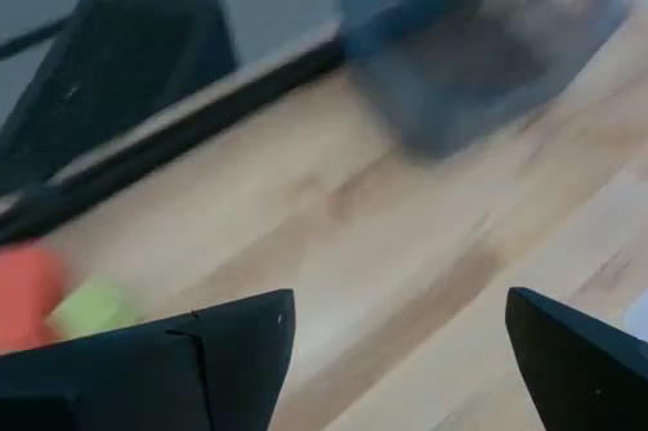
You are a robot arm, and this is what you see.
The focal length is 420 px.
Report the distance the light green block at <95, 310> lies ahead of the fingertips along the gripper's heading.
4.8 in
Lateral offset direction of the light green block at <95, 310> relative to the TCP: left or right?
left
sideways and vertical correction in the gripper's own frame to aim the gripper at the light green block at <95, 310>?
6.8 in to the left, 2.8 in down
